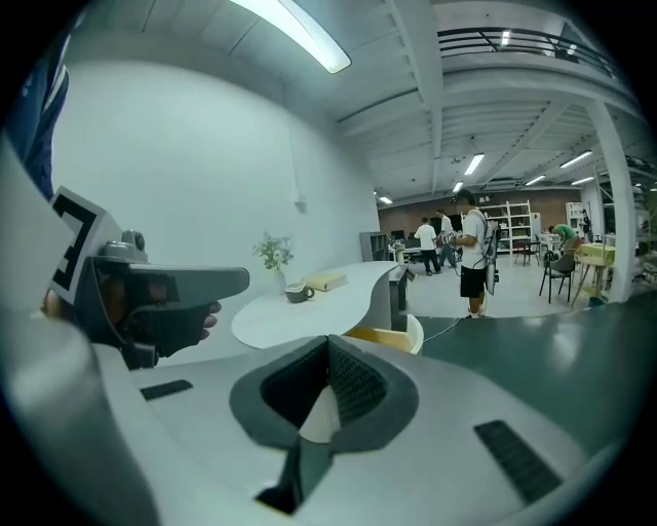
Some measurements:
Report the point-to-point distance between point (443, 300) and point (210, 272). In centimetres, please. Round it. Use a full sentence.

Point (443, 300) and point (210, 272) sit about 286cm from each other.

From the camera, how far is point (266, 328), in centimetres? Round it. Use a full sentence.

The photo places point (266, 328) at a depth of 43cm.

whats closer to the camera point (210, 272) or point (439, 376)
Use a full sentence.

Depth-wise, of point (210, 272) and point (439, 376), the nearer is point (439, 376).

